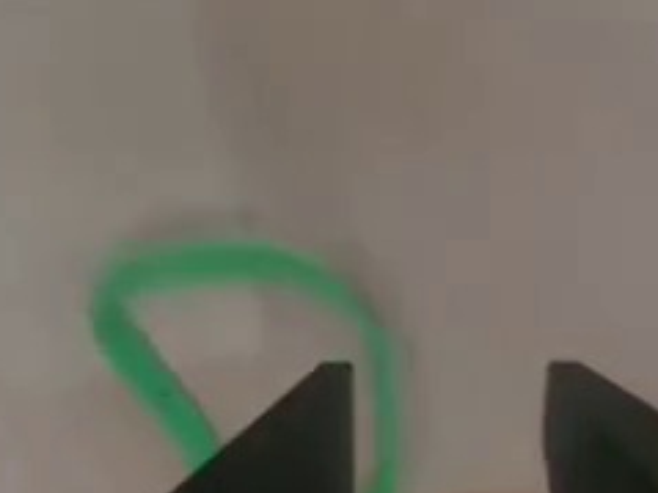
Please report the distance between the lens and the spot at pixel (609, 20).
About 13.5 centimeters from the camera.
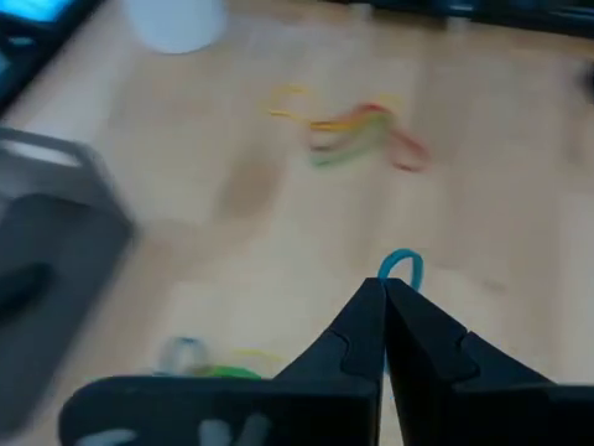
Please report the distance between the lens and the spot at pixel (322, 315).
About 29.2 centimeters from the camera.
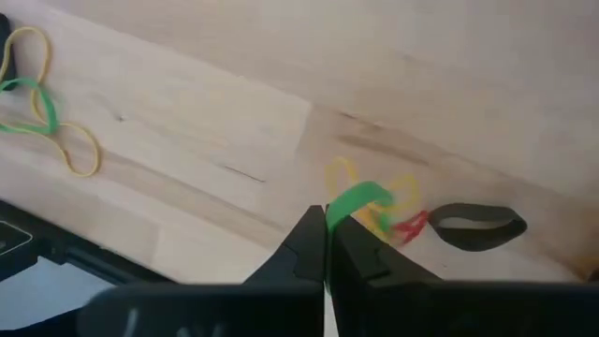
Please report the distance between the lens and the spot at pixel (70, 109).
About 25.0 centimeters from the camera.
